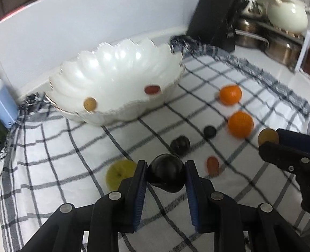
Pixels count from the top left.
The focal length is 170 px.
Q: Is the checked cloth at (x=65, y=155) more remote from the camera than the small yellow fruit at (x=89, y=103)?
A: no
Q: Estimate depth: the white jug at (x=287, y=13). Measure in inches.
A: about 11.4 inches
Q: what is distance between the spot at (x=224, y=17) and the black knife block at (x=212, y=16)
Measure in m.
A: about 0.041 metres
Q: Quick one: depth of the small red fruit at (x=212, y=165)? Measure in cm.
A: about 21.2 centimetres
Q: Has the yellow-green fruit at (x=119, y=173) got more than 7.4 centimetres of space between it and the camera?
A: yes
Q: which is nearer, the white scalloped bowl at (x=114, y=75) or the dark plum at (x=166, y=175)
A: the dark plum
